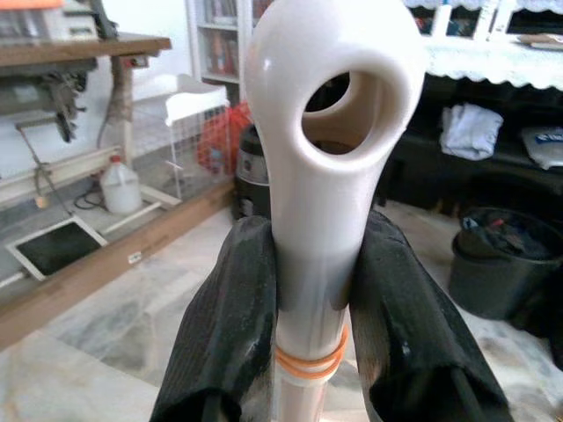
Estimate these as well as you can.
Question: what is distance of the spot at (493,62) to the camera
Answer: 110 centimeters

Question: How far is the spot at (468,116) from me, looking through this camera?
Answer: 117 centimeters

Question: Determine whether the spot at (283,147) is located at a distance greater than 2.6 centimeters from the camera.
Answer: Yes

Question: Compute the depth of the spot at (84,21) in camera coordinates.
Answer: 114 centimeters

